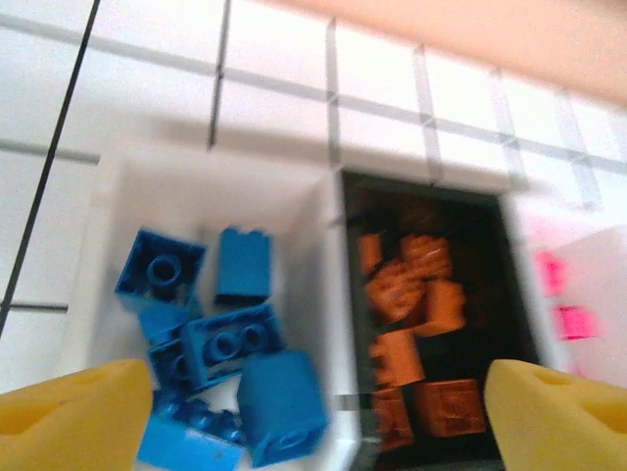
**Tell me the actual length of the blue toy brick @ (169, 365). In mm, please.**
24

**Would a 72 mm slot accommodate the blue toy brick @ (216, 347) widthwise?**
Yep

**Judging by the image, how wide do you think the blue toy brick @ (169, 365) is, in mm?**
17

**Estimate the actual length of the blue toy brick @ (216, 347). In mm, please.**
49

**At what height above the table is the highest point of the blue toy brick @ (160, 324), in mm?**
69

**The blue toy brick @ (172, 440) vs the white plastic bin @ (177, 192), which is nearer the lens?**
blue toy brick

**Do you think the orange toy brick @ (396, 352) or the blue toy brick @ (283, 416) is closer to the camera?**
blue toy brick

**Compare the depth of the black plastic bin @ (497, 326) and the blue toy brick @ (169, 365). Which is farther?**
black plastic bin

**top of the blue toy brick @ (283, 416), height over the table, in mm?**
72

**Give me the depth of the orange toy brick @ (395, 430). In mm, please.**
229

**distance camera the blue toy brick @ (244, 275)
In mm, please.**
225

